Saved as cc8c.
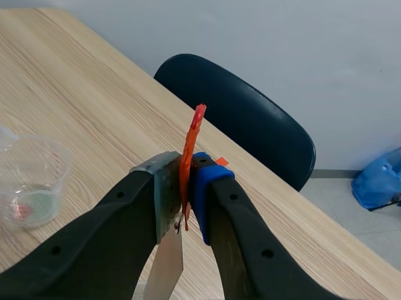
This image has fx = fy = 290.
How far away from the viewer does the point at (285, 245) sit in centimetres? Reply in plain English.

The camera is separated from the point at (285, 245) by 45.5 centimetres.

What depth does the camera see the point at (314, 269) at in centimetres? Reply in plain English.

In this image, the depth of the point at (314, 269) is roughly 43.7 centimetres.

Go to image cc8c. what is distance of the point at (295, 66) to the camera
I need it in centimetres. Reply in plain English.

The point at (295, 66) is at a depth of 109.3 centimetres.

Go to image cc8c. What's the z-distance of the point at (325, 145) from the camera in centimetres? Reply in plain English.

The depth at the point at (325, 145) is 151.5 centimetres.

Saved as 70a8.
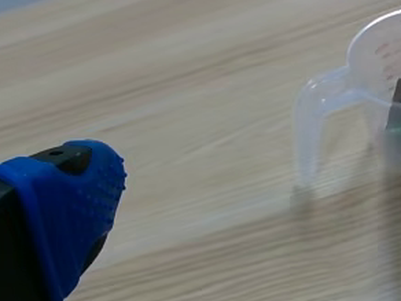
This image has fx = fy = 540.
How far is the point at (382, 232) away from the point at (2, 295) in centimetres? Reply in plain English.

The point at (382, 232) and the point at (2, 295) are 29.4 centimetres apart.

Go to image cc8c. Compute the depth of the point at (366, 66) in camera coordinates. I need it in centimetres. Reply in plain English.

The depth of the point at (366, 66) is 115.6 centimetres.

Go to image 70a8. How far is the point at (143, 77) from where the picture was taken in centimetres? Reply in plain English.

The z-distance from the camera to the point at (143, 77) is 52.0 centimetres.

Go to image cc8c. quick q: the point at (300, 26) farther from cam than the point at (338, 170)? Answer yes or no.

No

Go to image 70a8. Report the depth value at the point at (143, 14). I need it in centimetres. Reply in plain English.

The range from the camera to the point at (143, 14) is 59.0 centimetres.

